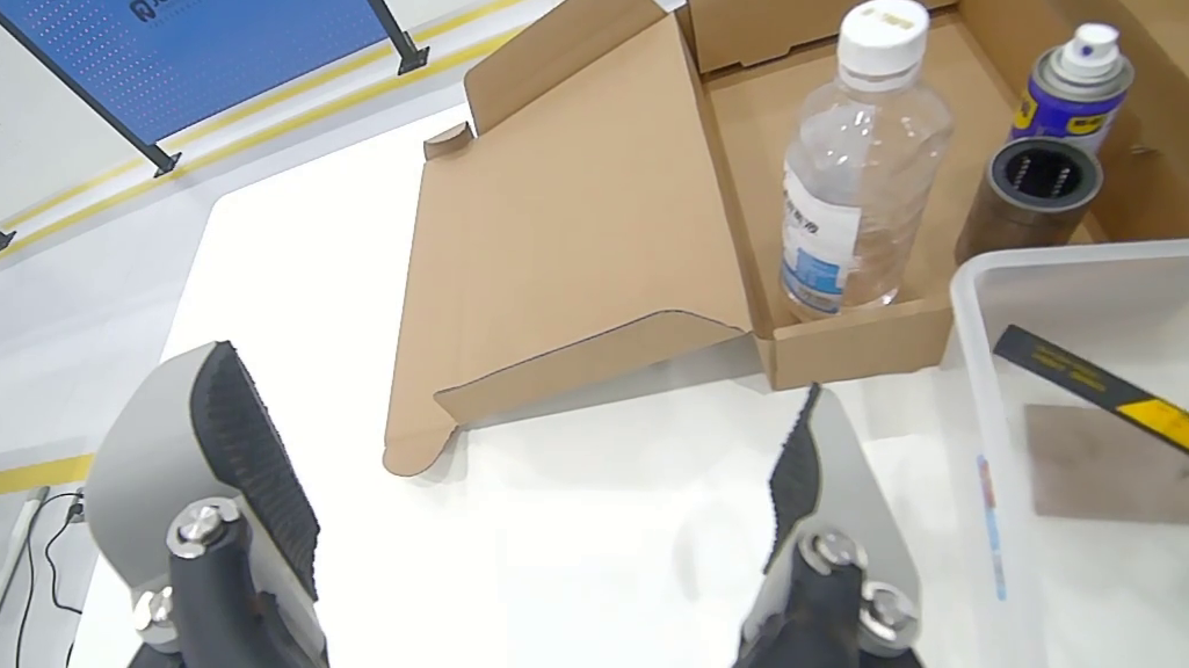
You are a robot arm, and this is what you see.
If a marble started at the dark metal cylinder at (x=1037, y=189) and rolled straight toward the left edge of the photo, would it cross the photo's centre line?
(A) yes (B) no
A
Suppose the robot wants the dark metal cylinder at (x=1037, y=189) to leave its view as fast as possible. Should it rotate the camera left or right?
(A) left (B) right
A
